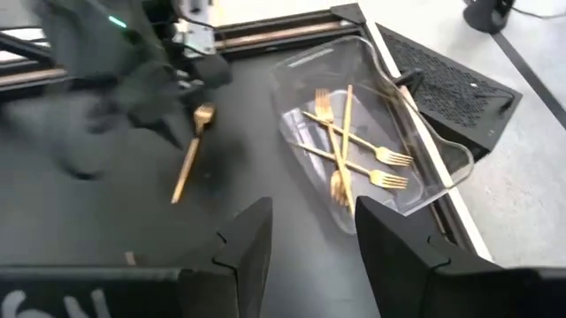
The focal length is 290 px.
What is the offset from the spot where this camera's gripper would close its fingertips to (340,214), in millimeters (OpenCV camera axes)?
(65, 59, 305)

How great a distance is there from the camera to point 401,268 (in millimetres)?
73

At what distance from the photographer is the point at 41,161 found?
463 mm

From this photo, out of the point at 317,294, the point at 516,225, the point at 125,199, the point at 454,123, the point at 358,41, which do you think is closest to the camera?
the point at 317,294

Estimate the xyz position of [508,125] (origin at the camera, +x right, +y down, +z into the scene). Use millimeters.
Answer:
(1126, -176, 1450)

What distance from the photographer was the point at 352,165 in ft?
1.444

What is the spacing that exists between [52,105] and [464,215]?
69.8cm

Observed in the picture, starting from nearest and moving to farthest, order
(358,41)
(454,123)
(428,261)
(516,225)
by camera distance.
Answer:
1. (428,261)
2. (358,41)
3. (454,123)
4. (516,225)

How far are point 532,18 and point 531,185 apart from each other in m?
1.203

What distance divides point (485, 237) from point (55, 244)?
1.418m

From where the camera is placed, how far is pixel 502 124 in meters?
0.792

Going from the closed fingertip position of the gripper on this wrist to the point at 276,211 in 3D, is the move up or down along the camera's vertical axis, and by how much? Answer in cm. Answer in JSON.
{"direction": "down", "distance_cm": 5.6}

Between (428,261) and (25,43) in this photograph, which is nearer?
(428,261)

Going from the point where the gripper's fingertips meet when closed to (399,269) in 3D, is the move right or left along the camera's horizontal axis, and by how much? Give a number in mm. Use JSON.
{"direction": "right", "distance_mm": 19}

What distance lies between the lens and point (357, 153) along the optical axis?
1.493 feet

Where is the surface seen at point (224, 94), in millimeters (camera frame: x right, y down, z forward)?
(-113, -119, 516)

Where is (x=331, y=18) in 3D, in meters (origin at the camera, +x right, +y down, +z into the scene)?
(0.088, -0.287, 0.581)

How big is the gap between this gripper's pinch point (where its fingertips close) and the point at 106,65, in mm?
246

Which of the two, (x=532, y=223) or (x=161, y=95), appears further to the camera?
(x=532, y=223)

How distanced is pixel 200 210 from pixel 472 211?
125.4 cm

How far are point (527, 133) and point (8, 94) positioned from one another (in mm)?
1936

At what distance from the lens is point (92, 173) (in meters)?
0.451

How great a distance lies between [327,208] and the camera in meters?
0.419

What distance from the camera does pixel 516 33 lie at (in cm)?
174.7

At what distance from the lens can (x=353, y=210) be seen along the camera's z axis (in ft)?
1.341

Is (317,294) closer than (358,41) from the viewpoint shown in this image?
Yes

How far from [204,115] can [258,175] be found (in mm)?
145
